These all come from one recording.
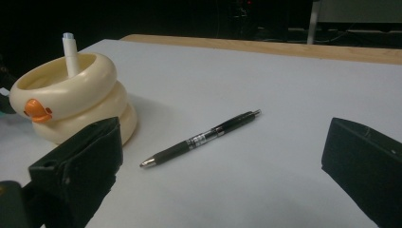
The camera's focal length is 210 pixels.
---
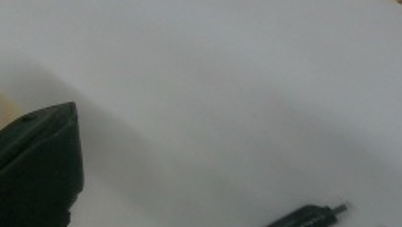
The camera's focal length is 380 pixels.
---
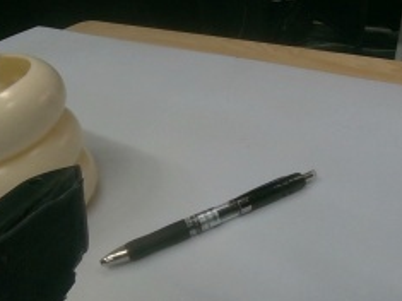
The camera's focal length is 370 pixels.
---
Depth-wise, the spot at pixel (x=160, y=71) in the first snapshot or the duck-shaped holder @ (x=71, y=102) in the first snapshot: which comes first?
The duck-shaped holder @ (x=71, y=102) in the first snapshot

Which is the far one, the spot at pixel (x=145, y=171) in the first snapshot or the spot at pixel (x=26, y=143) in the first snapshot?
The spot at pixel (x=26, y=143) in the first snapshot

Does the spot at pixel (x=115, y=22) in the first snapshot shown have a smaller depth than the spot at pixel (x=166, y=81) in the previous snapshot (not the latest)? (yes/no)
No

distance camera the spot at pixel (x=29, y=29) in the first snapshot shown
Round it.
55 cm

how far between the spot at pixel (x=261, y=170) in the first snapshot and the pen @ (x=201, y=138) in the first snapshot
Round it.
7 cm

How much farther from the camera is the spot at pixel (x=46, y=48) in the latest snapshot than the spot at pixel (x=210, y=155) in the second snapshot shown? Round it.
33 cm

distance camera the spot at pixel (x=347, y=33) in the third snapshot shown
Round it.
179 cm

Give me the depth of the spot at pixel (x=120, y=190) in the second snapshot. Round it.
23 cm

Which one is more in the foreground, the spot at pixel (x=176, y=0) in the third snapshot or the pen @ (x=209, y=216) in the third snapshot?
The pen @ (x=209, y=216) in the third snapshot

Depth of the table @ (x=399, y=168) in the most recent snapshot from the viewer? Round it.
25 cm

